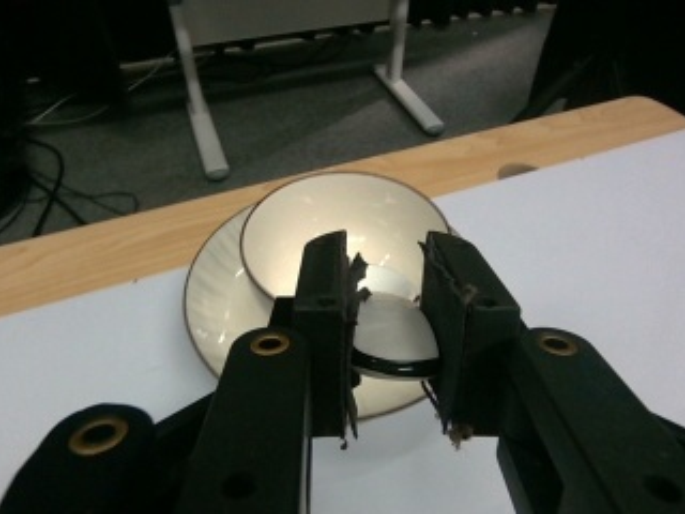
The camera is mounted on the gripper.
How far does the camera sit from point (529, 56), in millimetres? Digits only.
1958
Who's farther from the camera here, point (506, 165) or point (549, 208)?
point (506, 165)
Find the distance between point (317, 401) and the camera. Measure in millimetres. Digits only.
81
